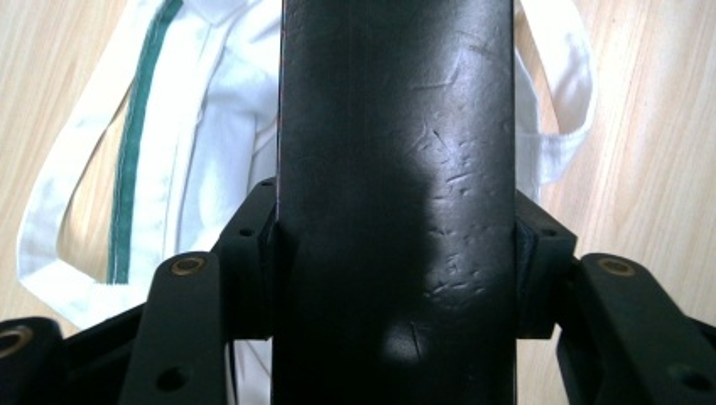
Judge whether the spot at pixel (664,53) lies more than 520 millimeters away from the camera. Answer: no
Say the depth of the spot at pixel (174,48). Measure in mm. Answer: 185 millimeters
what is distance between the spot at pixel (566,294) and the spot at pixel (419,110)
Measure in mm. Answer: 51 millimeters
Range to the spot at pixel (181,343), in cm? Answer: 5.4 centimeters
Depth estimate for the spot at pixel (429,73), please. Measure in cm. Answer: 8.5 centimeters
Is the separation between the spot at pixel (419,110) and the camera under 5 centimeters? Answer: no
